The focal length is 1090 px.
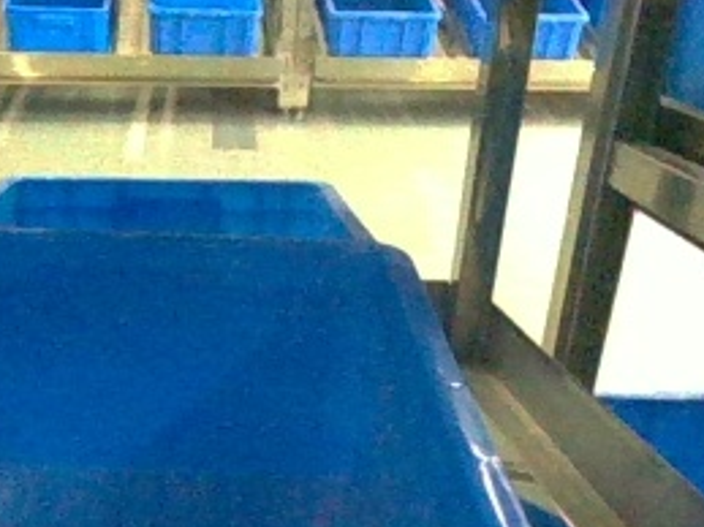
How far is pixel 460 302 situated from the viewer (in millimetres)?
1094

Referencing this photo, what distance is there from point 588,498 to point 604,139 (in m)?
0.377

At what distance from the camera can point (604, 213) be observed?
3.514 feet

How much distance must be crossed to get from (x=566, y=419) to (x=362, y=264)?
1.028 ft

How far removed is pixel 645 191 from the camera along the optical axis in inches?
40.32

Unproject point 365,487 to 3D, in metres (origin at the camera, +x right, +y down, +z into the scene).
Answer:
(0.008, 0.141, 0.677)

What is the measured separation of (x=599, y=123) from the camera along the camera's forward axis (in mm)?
1055

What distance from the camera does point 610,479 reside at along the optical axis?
2.640ft

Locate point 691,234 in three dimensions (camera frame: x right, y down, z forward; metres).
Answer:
(0.281, -0.021, 0.959)

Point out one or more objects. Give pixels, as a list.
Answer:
- dark blue crate [110,452]
- steel shelf [520,180]

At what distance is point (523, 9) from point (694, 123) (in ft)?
0.601

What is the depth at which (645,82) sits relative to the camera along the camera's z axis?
3.443 ft

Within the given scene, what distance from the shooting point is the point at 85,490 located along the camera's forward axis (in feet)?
2.208

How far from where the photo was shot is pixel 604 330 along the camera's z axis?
1.093 meters
